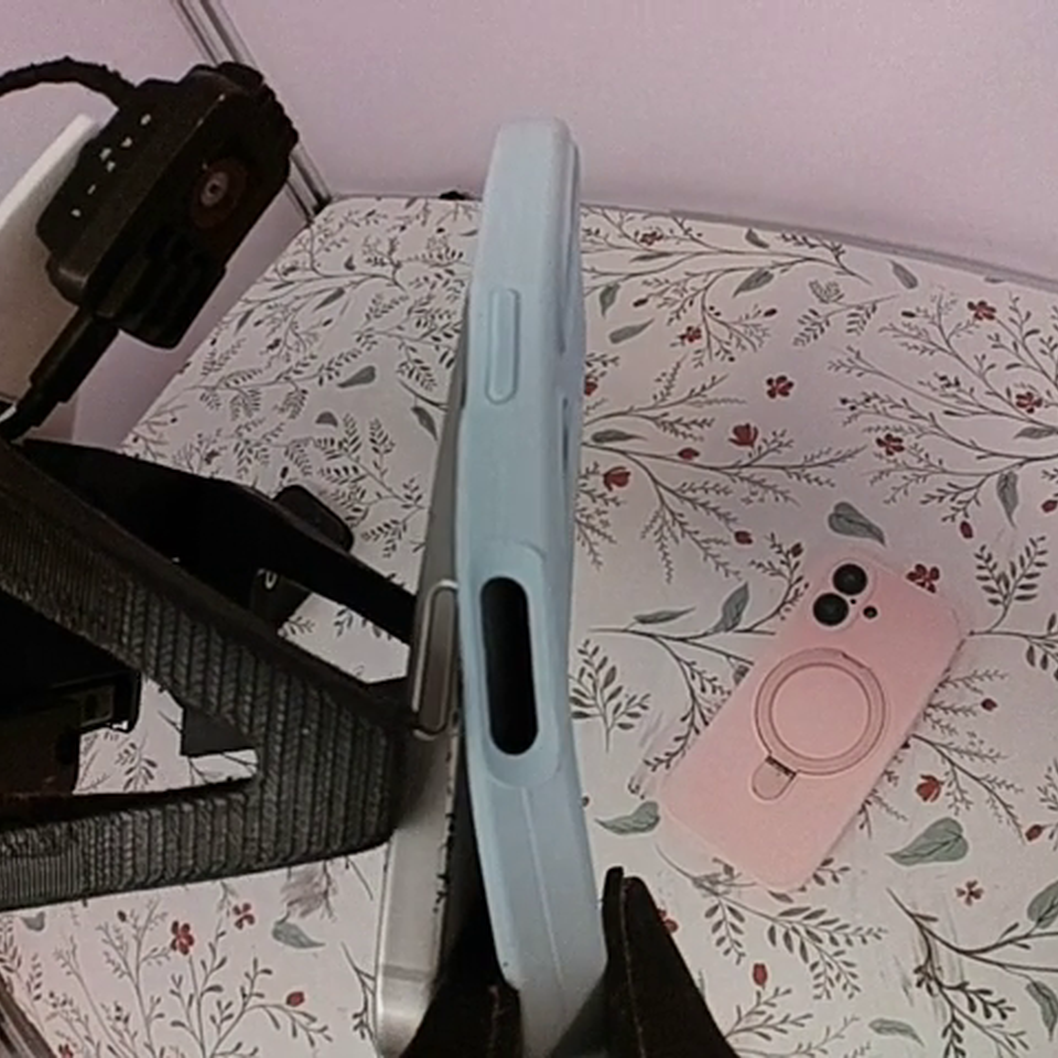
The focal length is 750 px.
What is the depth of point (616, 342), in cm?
46.6
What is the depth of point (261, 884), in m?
0.339
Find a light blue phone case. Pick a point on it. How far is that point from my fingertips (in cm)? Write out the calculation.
Where the fingertips would meet: at (564, 909), depth ~ 9.3 cm
Light blue phone case: at (523, 386), depth ~ 9.1 cm
Forward = object depth - fingertip depth = 9.1 - 9.3 = -0.2 cm
Right of the fingertips ~ -0.5 cm
Down from the fingertips ~ -6.9 cm
Distance = sqrt(forward**2 + right**2 + down**2) = sqrt((-0.2)**2 + (-0.5)**2 + (-6.9)**2) = 6.9 cm
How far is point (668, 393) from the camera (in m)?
0.432
